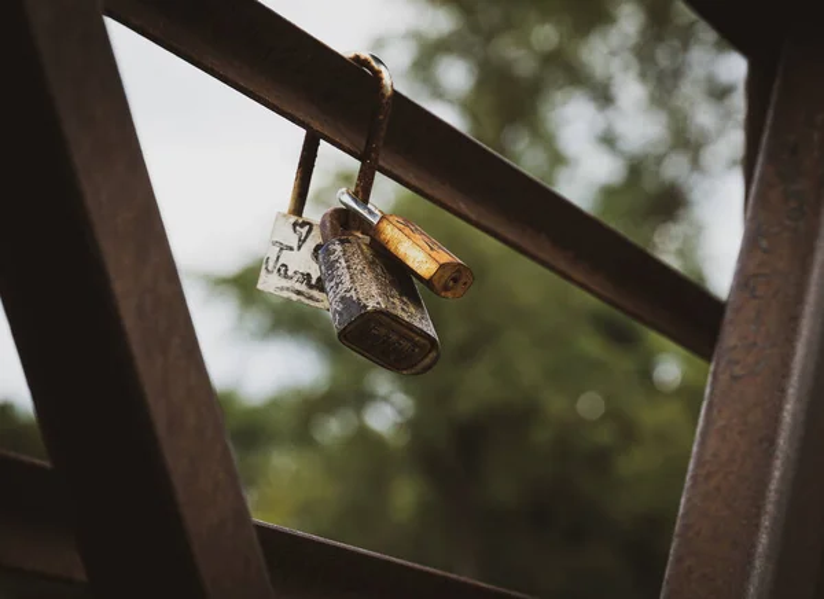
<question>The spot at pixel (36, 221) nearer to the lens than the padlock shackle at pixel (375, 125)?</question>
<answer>Yep.</answer>
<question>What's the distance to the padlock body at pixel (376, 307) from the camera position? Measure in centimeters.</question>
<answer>Around 55.9cm.</answer>
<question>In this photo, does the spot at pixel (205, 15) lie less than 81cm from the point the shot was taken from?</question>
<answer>Yep.</answer>
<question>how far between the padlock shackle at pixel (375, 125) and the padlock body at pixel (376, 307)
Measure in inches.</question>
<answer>Around 4.5in.</answer>
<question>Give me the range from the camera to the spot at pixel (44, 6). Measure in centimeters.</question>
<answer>Around 45.2cm.</answer>
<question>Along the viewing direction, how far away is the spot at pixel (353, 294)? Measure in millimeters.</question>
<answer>Around 565mm.</answer>
